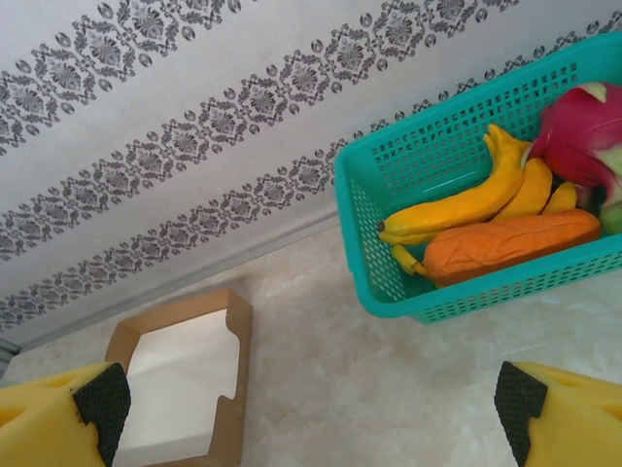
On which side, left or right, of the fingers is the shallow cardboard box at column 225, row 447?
left
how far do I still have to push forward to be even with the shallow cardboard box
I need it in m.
~0.201 metres
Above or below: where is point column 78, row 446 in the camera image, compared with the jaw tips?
below
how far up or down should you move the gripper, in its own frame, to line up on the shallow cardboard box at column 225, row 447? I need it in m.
down 0.307 metres
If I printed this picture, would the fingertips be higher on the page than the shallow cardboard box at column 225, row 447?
yes
